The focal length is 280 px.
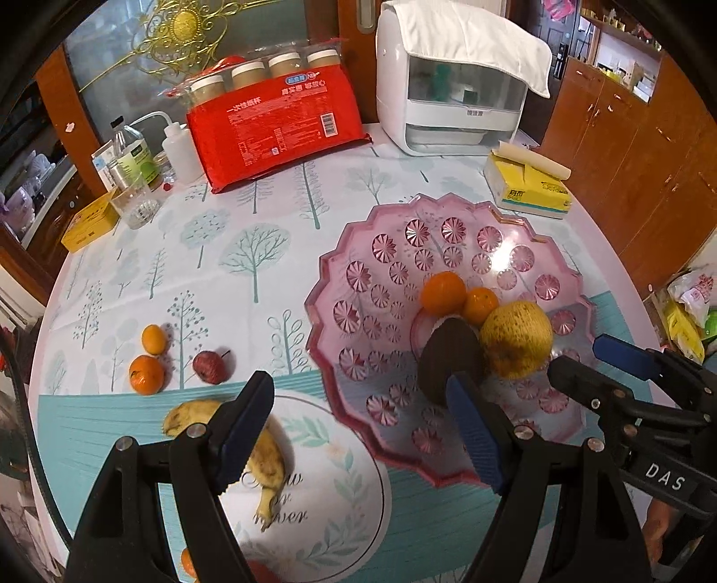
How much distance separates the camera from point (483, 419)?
0.080 m

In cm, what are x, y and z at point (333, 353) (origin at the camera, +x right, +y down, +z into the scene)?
(-1.7, 3.7, 20.2)

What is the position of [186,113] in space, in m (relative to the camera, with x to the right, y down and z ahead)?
(-0.266, -0.297, 0.291)

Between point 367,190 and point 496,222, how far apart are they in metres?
0.197

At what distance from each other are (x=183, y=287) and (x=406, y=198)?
0.333 meters

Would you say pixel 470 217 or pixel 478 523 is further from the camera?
pixel 470 217

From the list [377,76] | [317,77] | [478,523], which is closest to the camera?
[478,523]

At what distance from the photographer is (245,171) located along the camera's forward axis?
0.379 meters

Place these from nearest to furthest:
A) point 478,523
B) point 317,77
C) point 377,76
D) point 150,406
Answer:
point 478,523 → point 150,406 → point 317,77 → point 377,76

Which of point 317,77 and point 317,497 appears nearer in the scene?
point 317,497

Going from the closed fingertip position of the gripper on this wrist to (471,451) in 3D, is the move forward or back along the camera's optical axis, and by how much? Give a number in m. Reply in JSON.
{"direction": "back", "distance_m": 0.047}

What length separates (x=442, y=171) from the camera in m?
0.413

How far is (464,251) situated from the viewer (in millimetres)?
288

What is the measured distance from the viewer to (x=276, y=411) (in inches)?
9.31

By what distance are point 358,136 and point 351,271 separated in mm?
324

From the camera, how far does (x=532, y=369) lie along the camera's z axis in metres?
0.191

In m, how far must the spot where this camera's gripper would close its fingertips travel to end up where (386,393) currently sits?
0.091

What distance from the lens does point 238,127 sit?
0.329 m

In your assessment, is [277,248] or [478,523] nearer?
[478,523]

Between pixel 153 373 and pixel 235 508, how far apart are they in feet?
0.524

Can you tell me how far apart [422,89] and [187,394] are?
0.507 metres

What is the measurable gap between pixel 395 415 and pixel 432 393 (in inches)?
1.37

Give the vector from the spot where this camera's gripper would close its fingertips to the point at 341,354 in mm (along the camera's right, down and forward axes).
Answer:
(-11, 4, 77)

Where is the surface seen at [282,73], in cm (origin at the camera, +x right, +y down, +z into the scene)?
(-12.1, -37.1, 31.6)

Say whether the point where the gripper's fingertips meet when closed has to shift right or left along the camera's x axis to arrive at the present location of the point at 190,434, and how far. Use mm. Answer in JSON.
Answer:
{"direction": "left", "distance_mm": 52}

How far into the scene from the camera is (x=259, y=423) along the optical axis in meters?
0.095

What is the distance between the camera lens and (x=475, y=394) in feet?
0.307
